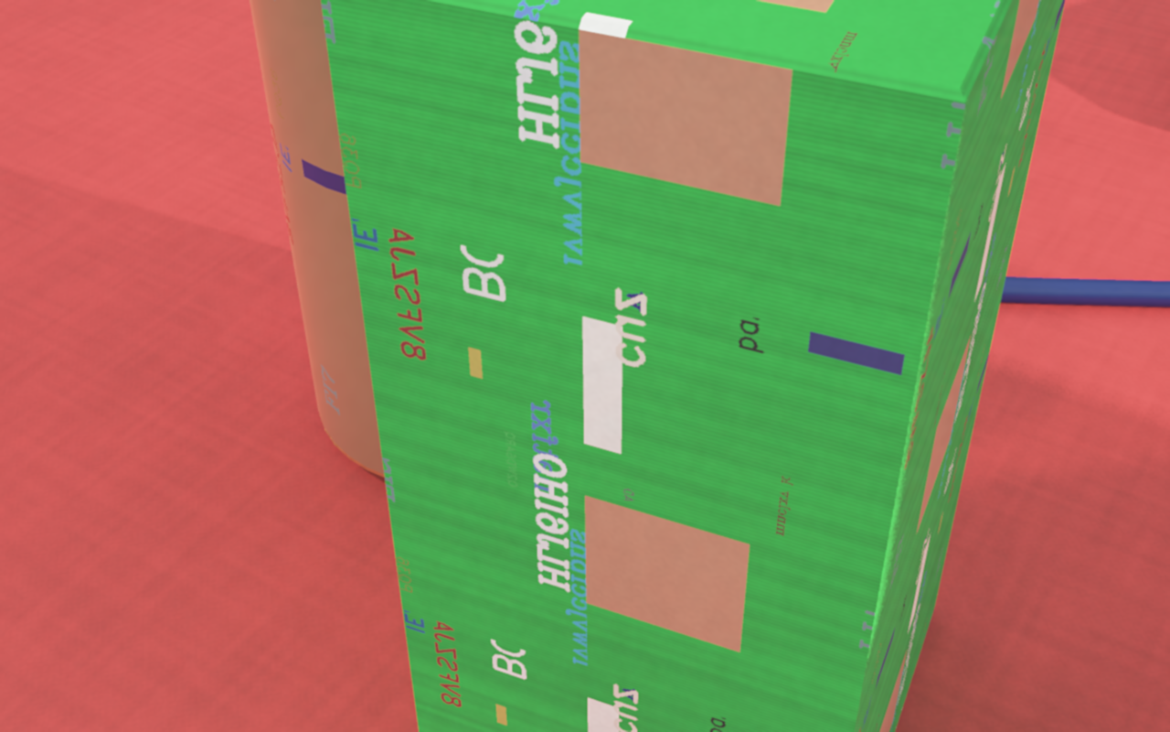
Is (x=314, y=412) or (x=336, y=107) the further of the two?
(x=314, y=412)

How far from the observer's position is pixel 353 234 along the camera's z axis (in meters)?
0.16

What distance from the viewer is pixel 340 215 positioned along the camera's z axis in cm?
27.0

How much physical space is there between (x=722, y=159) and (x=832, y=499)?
41 mm

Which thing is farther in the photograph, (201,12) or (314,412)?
(201,12)

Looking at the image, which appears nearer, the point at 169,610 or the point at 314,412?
the point at 169,610

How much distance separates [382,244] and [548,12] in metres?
0.04

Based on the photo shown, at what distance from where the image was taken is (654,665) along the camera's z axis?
187 mm

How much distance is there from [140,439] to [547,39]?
8.61 inches

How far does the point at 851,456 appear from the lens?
0.15 meters

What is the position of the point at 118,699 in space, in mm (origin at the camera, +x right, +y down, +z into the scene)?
(-87, 62, 272)

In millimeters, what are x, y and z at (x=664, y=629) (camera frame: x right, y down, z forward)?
(10, 33, 182)

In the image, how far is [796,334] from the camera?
0.14 metres

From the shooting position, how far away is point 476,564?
7.44 inches

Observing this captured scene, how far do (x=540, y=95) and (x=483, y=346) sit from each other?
3.4 cm

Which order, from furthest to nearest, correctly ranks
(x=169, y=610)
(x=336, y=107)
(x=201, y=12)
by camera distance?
(x=201, y=12)
(x=169, y=610)
(x=336, y=107)

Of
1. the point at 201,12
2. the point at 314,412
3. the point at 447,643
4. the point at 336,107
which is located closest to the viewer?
the point at 336,107

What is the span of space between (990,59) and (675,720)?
9.8 centimetres

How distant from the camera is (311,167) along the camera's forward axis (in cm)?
26.7

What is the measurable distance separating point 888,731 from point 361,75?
0.15 metres

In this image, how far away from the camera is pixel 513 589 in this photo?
0.19 metres

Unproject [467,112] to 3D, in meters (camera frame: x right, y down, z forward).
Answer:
(-0.012, -0.025, 0.145)

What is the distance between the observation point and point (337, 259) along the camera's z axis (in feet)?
0.91
